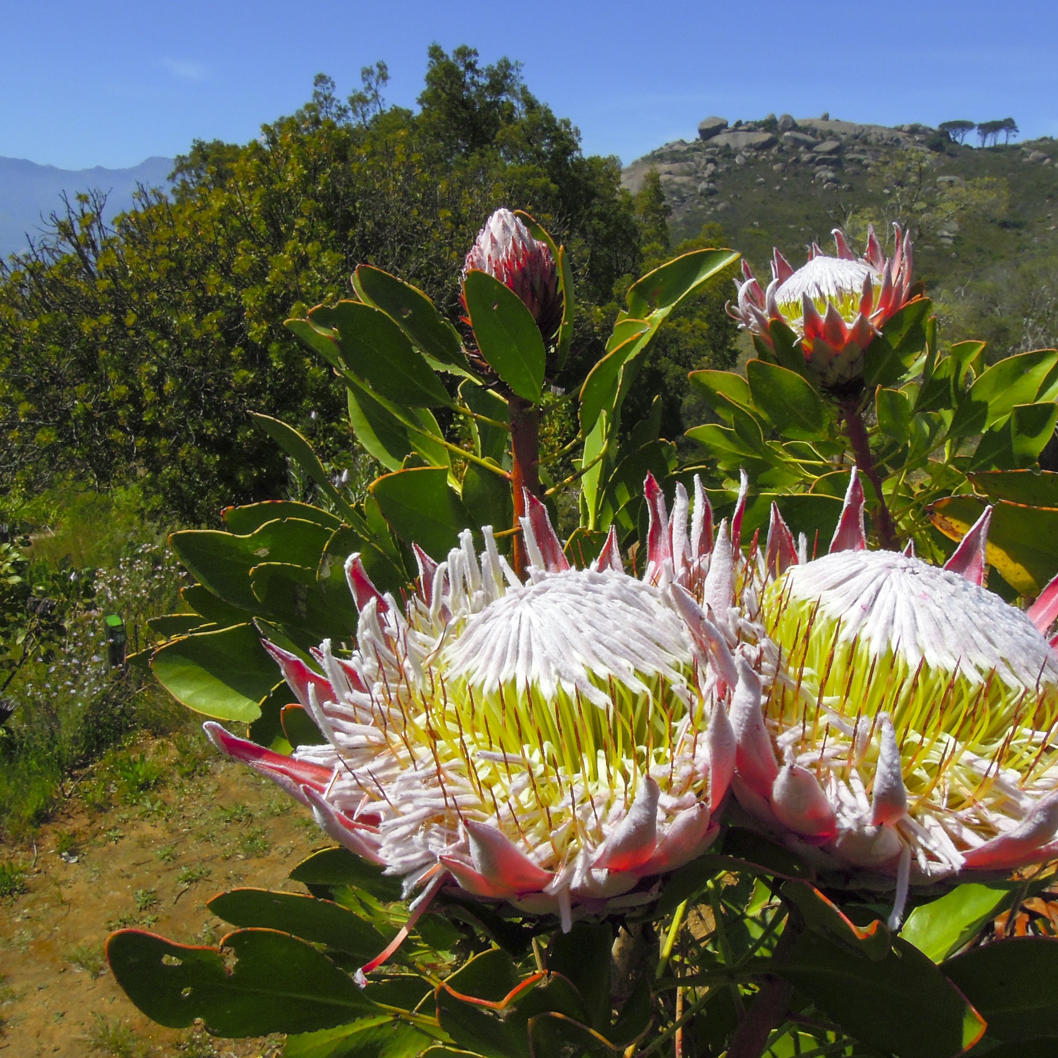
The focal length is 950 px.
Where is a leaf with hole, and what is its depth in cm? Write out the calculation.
Position in the image: (241, 992)
Edges: (111, 967), (373, 1003)
Apparent span = sqrt((373 - 111)^2 + (1003 - 967)^2) = 264 px
True span: about 9.8 cm
Distance = focal length * true span / apparent span = 950 * 9.8 / 264 = 35.3 cm
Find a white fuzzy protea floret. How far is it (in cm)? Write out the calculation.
Position in the image: (528, 715)
Edges: (291, 792), (761, 635)
Apparent span = sqrt((761 - 291)^2 + (792 - 635)^2) = 496 px
True span: about 18.3 cm
Distance = focal length * true span / apparent span = 950 * 18.3 / 496 = 35.1 cm
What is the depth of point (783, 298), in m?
0.511
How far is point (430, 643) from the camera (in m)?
0.369
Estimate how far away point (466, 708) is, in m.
0.361
